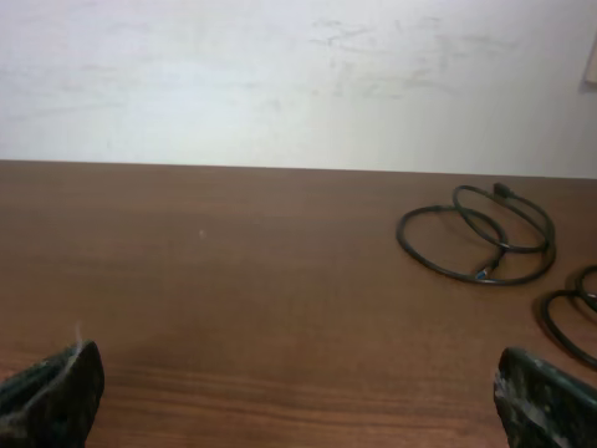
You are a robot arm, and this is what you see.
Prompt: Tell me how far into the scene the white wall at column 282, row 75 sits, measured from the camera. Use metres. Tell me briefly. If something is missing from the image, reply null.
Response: Looking through the camera, the white wall at column 282, row 75 is about 0.562 m away.

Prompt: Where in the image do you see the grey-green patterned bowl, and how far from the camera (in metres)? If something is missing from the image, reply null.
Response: null

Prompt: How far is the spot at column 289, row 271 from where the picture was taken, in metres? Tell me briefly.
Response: In this image, the depth of the spot at column 289, row 271 is roughly 0.405 m.

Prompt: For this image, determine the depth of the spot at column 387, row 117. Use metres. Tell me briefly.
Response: The estimated depth of the spot at column 387, row 117 from the camera is 0.579 m.

